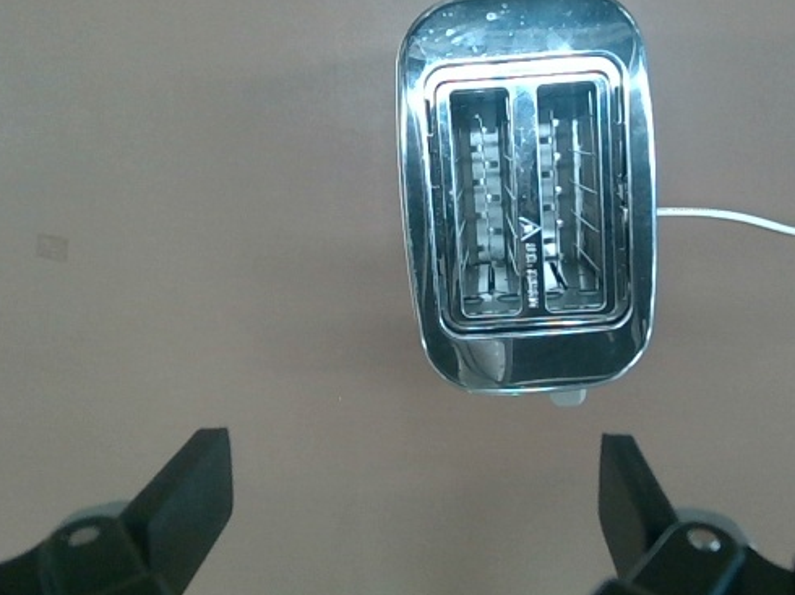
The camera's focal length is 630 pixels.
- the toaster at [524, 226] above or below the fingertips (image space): Above.
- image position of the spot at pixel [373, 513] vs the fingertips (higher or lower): Lower.
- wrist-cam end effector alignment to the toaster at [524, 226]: Right 5.0 centimetres and up 3.0 centimetres.
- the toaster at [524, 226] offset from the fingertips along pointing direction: 22.3 centimetres.
